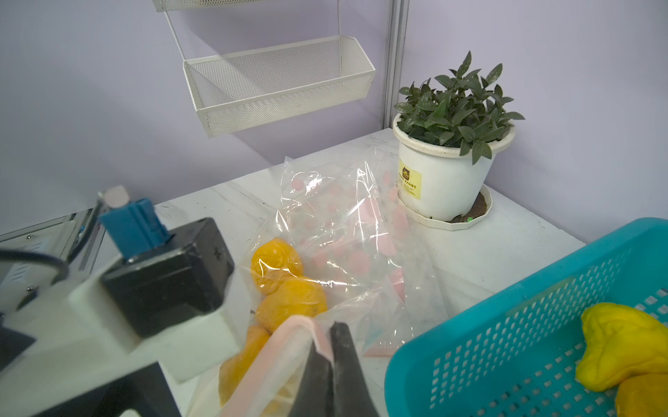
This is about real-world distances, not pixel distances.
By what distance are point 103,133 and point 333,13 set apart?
519 millimetres

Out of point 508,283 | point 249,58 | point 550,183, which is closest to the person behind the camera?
point 508,283

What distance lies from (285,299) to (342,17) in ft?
1.831

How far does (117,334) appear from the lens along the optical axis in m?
0.072

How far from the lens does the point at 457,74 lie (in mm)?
297

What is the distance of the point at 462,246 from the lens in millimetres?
373

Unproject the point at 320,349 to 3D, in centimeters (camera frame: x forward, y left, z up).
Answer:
(7.9, 0.4, -4.4)

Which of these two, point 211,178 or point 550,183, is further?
point 211,178

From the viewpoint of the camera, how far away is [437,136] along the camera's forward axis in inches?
12.08

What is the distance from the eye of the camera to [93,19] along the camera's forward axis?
14.34 inches

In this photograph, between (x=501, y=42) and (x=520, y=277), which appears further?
(x=501, y=42)

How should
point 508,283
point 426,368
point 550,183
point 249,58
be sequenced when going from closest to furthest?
point 426,368 → point 508,283 → point 550,183 → point 249,58

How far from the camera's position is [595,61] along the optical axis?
0.321 metres

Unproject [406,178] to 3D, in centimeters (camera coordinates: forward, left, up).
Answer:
(39.5, -12.1, 4.7)

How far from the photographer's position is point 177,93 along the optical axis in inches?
18.25

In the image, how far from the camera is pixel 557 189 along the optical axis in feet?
1.322

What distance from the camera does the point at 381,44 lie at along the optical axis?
1.944ft

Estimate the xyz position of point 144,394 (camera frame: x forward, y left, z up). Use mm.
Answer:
(116, 94, -86)

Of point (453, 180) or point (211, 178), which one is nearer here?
point (453, 180)

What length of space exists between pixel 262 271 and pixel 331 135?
1.508ft

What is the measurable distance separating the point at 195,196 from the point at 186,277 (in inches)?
20.41

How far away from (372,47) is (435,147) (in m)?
0.410

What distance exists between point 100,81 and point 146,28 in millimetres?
122
